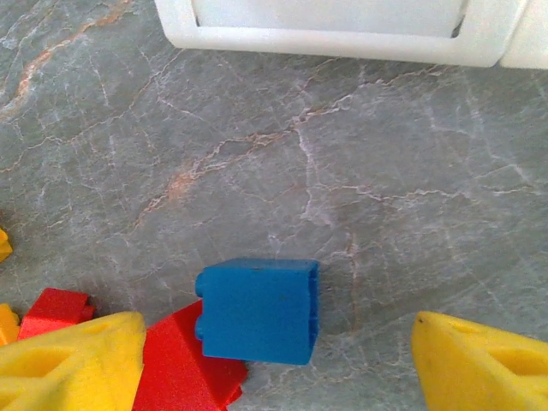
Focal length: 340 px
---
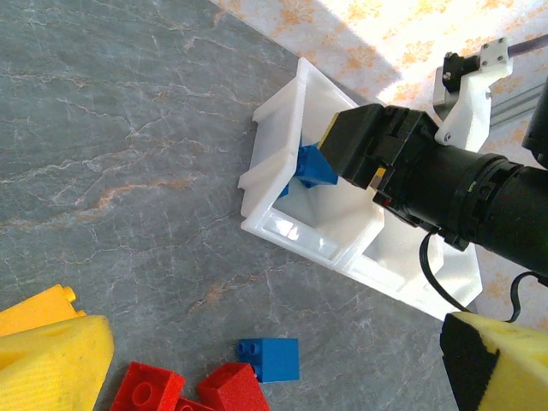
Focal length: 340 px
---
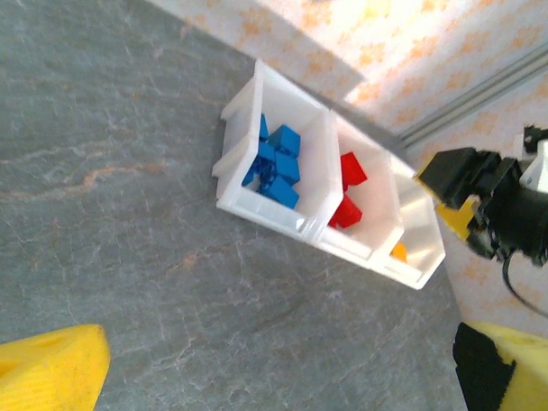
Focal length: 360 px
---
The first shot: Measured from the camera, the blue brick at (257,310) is 4.6 inches away.
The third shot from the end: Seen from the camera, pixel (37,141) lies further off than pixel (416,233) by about 1.8 inches.
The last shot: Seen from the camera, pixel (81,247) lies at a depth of 11.1 inches.
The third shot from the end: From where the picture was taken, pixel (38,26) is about 7.3 inches away.
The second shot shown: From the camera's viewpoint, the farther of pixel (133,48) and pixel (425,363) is pixel (425,363).
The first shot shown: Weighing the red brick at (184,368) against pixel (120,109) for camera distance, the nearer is the red brick at (184,368).
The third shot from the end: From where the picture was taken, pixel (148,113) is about 6.5 inches away.
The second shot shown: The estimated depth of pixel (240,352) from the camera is 10.7 inches.
